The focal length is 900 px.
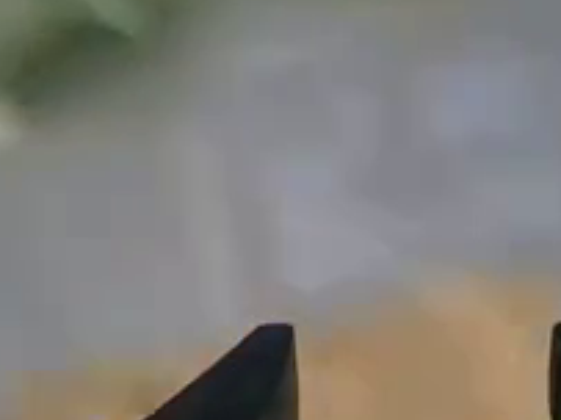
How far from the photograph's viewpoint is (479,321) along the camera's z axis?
0.29 meters

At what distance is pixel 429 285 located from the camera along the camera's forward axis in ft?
1.01

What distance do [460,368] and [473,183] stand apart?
0.08 meters

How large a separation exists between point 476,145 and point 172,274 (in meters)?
0.13

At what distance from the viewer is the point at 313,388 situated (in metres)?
0.29

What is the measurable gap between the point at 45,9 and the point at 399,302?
20.8cm

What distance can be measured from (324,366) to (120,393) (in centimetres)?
6.9

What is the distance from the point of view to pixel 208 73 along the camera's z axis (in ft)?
1.38

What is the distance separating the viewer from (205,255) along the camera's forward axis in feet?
1.11

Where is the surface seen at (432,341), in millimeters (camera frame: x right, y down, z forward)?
(50, 43, 292)

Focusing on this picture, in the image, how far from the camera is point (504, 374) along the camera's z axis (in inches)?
10.97

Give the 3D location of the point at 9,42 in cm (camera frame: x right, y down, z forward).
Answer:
(-11.9, -7.4, 40.6)

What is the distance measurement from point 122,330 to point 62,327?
24 millimetres

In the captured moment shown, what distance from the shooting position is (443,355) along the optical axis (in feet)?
0.94

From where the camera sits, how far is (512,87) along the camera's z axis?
1.224 ft

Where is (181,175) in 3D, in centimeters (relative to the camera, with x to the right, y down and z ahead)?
(-4.0, -1.4, 37.3)

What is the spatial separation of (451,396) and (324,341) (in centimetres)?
4.7

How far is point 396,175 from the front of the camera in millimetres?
349
